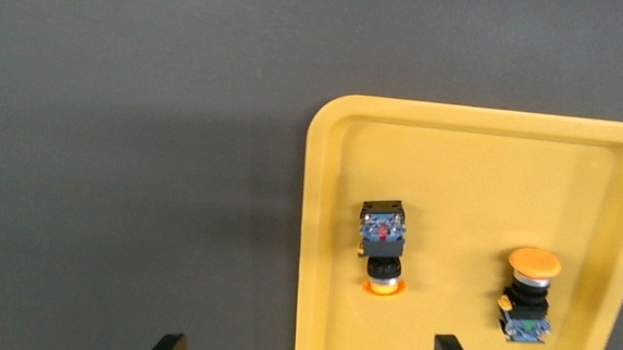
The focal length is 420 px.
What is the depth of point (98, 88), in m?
0.358
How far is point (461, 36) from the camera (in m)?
0.309
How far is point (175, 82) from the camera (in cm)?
34.7
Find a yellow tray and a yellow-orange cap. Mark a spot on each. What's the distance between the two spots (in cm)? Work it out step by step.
Yellow tray: pixel (490, 183), depth ≈ 34.3 cm
Yellow-orange cap: pixel (534, 262), depth ≈ 33.9 cm
Difference in the image plane ≈ 7.3 cm
Depth difference = 34.3 − 33.9 = 0.4 cm
Distance = √(difference in the image plane² + depth difference²) = √(7.3² + 0.4²) = 7.3 cm
